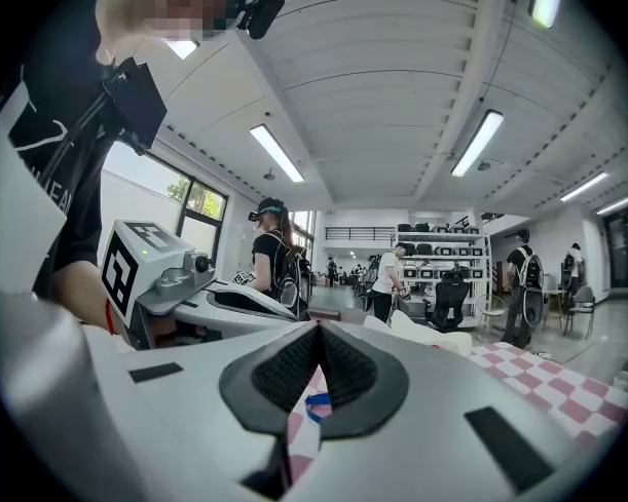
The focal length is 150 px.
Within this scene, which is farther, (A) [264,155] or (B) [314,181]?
(B) [314,181]

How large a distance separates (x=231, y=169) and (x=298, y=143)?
1.77 metres

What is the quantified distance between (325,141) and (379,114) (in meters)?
0.85

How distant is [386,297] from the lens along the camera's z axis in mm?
2097

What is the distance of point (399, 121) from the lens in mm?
1416

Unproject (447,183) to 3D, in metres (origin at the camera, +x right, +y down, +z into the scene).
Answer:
(2.711, -1.361, 2.377)

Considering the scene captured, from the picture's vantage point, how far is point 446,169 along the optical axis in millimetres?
2028

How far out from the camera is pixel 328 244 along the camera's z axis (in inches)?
195.04

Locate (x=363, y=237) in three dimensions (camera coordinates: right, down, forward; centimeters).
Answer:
(154.7, -41.5, 470.9)

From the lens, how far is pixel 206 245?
2.94 metres

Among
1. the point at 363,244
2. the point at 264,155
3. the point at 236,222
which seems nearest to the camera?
the point at 264,155

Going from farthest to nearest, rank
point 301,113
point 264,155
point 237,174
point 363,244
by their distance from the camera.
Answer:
point 363,244 > point 237,174 > point 264,155 > point 301,113

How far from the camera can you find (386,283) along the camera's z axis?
6.750 ft

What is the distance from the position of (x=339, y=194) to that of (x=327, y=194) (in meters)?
0.41

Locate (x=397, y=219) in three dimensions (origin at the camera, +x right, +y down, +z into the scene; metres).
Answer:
(2.646, -1.003, 4.499)

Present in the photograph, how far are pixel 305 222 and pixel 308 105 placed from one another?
365.3 centimetres

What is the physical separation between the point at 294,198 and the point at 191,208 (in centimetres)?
244.6

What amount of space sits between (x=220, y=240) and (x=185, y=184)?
136.1 centimetres

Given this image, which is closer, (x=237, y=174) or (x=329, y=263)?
(x=237, y=174)

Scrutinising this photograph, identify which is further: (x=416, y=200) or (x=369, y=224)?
(x=369, y=224)

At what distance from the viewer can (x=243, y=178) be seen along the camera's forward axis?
10.040 ft

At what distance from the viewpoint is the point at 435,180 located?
238.9 centimetres

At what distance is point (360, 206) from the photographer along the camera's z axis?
3.58m
